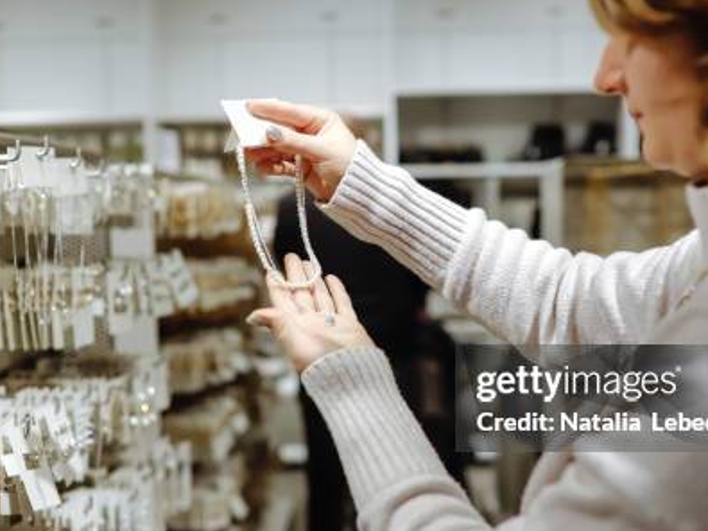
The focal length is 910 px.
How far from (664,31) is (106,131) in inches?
140

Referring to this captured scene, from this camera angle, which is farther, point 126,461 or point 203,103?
point 203,103

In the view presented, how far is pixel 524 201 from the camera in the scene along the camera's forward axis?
2120 mm

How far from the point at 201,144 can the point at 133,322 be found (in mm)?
2576

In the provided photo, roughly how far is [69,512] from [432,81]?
9.74 ft

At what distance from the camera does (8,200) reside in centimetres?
95

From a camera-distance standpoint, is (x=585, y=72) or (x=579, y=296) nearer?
(x=579, y=296)

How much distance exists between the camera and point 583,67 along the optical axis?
371 centimetres

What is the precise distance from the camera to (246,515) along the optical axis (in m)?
2.33

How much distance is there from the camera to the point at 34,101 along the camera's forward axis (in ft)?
12.6

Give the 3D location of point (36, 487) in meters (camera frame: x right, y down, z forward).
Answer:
(-0.31, 0.22, 0.90)

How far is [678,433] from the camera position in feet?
1.79

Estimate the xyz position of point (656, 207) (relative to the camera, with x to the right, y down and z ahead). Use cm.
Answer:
(61, -12, 182)

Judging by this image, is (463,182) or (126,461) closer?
(126,461)

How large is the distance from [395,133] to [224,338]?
1.77m

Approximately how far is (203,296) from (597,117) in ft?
7.92

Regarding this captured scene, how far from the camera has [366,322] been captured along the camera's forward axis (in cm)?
123

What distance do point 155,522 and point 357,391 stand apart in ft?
2.82

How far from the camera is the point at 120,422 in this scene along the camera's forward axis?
1.26 m

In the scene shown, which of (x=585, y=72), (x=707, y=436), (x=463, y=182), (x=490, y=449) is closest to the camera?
(x=707, y=436)

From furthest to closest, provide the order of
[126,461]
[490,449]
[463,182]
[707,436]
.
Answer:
[463,182], [126,461], [490,449], [707,436]

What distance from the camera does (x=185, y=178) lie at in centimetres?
201

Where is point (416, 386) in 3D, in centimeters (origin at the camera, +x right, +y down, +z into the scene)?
(9, 17, 128)
